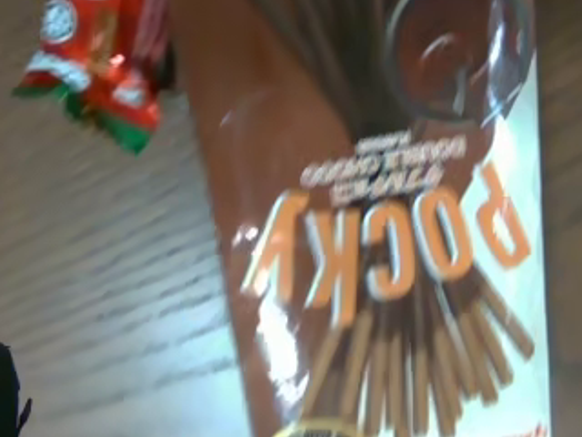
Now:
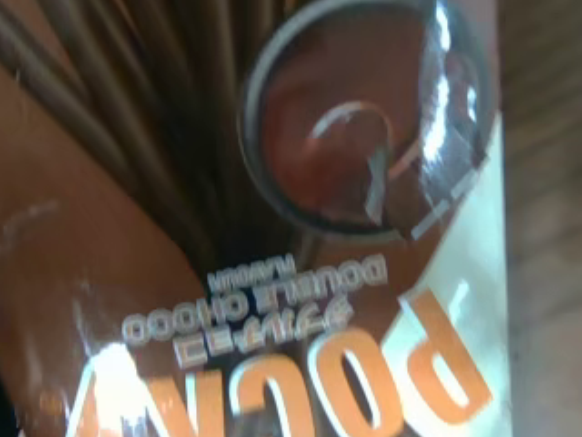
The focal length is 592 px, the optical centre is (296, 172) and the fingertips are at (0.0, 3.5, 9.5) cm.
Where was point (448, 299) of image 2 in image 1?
[503, 171]
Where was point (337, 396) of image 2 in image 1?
[430, 236]
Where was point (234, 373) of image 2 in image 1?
[367, 213]
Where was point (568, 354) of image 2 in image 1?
out of view
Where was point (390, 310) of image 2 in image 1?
[466, 176]
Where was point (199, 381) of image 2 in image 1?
[345, 217]
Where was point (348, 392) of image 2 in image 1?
[438, 234]
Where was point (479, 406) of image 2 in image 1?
[522, 256]
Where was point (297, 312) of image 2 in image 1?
[409, 172]
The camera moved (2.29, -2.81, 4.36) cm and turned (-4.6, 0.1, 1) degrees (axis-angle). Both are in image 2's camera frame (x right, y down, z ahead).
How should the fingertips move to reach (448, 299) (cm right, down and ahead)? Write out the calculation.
Same point in image 1: (503, 171)
Lens distortion: small
Without the rotation = (503, 171) rotated by (4.6, -0.1, -1) degrees = (502, 120)
Parallax in y = 120 − 299 = -179 px
Pixels from centre = 120 − 172 = -52 px
Depth = (focal length × move down − pixels from centre × move ahead) / parallax = (592 × (-2.81) − (-52) × 4.36) / (-179) = (-1663.52 − (-226.72)) / (-179) = -1436.8 / (-179) = 8.0 cm
Right of the camera = (x − centre x) × depth / focal length = (448 − 296) × 8.0 / 592 = 2.1 cm
Down from the camera = (y − centre y) × depth / focal length = (299 − 172) × 8.0 / 592 = 1.7 cm
Offset = (right, down, depth) − fingertips = (2.1, 1.7, 8.0) − (0.0, 3.5, 9.5) = (2.1, -1.8, -1.5) cm
If I closed now, would that point be between the fingertips? no
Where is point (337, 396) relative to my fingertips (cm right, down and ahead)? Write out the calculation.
Same point in image 1: (430, 236)
Lens distortion: small
Without the rotation = (430, 236) rotated by (4.6, -0.1, -1) degrees = (429, 186)
Parallax in y = 186 − 396 = -210 px
Pixels from centre = 186 − 172 = 14 px
Depth = (focal length × move down − pixels from centre × move ahead) / parallax = (592 × (-2.81) − 14 × 4.36) / (-210) = (-1663.52 − 61.04) / (-210) = -1724.56 / (-210) = 8.2 cm
Right of the camera = (x − centre x) × depth / focal length = (337 − 296) × 8.2 / 592 = 0.6 cm
Down from the camera = (y − centre y) × depth / focal length = (396 − 172) × 8.2 / 592 = 3.1 cm
Offset = (right, down, depth) − fingertips = (0.6, 3.1, 8.2) − (0.0, 3.5, 9.5) = (0.6, -0.4, -1.3) cm
If I closed now, would that point be between the fingertips? yes
